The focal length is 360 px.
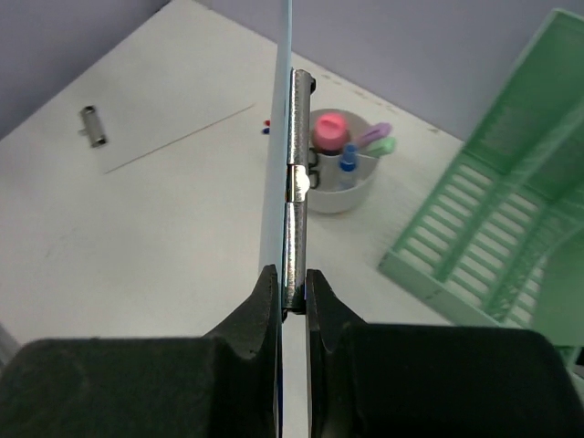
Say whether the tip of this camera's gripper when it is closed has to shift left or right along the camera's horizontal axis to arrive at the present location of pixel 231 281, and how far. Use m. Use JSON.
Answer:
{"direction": "left", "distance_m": 0.098}

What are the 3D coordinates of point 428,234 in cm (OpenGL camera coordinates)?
(20.7, -2.1, -56.3)

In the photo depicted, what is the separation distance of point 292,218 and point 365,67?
592 mm

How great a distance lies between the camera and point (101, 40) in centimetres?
77.0

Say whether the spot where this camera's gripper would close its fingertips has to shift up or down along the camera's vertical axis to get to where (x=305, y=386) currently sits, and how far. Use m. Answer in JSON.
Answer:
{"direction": "down", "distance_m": 0.202}

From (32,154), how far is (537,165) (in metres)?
0.81

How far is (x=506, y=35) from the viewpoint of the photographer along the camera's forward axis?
450mm

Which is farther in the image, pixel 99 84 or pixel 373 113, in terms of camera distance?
pixel 99 84

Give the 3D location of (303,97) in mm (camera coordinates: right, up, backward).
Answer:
(3, 48, -139)

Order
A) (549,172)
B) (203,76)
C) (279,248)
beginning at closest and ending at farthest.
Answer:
(279,248), (549,172), (203,76)

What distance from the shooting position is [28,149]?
0.67m

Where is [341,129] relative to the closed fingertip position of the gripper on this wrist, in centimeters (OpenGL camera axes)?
(6.1, 14.3, -31.6)

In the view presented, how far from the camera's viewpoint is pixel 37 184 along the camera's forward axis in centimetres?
63.4

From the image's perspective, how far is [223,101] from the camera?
2.243 feet

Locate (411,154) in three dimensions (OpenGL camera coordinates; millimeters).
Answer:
(199, 116, -623)

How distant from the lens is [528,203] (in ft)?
1.89

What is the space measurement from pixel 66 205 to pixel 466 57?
682 millimetres

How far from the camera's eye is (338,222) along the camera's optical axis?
58.0 cm

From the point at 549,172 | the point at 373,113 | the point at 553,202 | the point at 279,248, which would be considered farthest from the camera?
the point at 373,113

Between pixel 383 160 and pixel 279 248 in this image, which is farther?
pixel 383 160

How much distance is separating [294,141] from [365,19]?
1.726 feet

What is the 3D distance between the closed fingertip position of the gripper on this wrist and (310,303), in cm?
4.5

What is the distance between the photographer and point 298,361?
1.643 ft

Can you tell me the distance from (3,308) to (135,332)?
0.22 metres

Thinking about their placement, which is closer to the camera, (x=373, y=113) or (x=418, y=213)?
(x=418, y=213)

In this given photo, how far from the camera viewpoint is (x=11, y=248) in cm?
58.9

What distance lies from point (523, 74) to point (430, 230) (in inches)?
9.57
